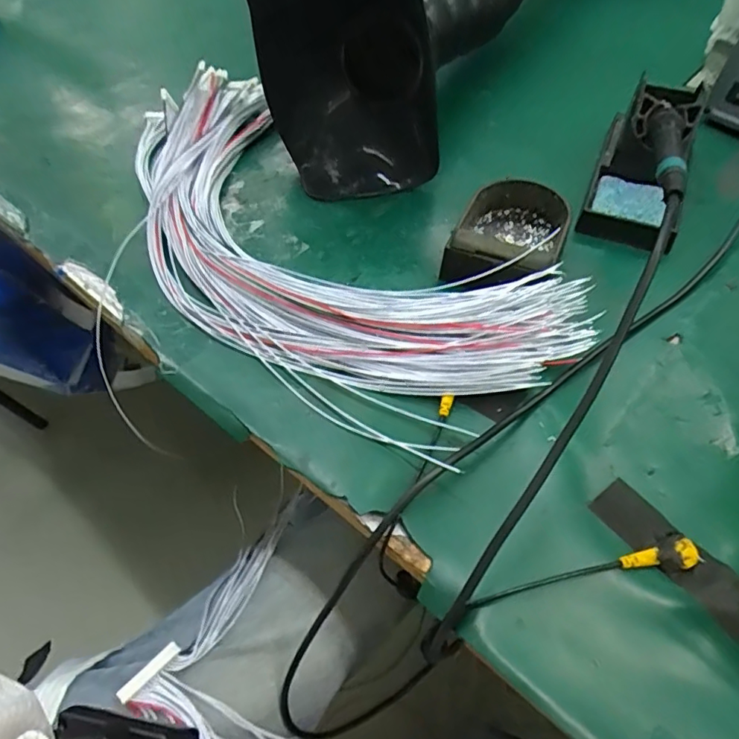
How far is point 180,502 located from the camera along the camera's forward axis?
4.212ft

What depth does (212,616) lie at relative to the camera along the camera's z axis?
397 millimetres

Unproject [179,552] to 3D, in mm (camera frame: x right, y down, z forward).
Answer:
(-449, 433, 1294)

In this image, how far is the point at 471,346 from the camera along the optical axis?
34.0 cm

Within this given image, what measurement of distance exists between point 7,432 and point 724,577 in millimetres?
1334

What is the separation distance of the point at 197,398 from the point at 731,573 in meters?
0.316

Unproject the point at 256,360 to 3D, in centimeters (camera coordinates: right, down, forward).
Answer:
(-7.6, -0.6, 36.9)

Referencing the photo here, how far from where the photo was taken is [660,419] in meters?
0.323

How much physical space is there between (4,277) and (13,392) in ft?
2.086

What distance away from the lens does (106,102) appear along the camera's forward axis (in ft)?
1.858

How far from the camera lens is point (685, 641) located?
253mm

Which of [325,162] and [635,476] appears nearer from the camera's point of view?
[635,476]

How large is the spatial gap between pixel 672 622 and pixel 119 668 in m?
0.351

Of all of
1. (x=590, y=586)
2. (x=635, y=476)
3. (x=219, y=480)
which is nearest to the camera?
(x=590, y=586)

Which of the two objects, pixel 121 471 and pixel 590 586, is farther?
pixel 121 471

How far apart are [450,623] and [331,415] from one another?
0.135 metres

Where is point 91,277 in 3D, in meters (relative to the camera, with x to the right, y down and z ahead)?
(-0.212, -0.070, 0.416)

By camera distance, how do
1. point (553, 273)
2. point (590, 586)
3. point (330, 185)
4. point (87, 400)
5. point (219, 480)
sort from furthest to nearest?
point (219, 480)
point (87, 400)
point (330, 185)
point (553, 273)
point (590, 586)

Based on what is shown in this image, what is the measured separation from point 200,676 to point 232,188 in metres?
0.379

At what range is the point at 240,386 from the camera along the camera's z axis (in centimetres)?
35.9

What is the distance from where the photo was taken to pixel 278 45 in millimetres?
411

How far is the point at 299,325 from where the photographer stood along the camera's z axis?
36.9cm

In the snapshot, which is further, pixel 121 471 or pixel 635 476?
pixel 121 471
